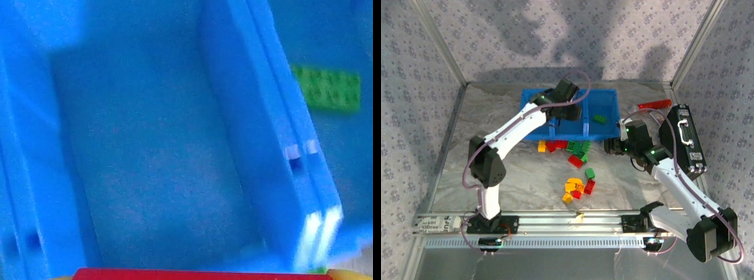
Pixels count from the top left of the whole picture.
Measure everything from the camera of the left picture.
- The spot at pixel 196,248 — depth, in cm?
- 27.9cm
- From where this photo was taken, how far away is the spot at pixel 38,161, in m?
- 0.200m
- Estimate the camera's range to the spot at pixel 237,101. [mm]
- 253mm
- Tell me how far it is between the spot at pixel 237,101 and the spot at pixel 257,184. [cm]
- 6.1cm
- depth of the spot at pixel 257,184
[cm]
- 25.4cm
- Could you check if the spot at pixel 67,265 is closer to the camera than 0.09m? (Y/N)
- N
